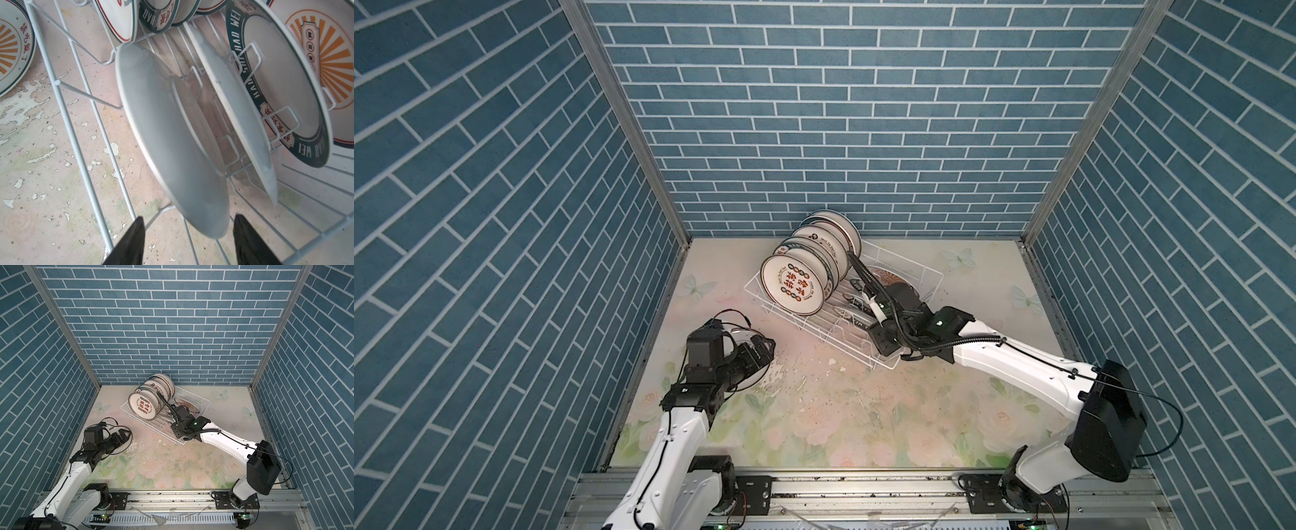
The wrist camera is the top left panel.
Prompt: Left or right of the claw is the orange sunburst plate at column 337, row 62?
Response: right

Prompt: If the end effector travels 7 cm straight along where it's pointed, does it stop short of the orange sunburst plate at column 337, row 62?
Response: yes

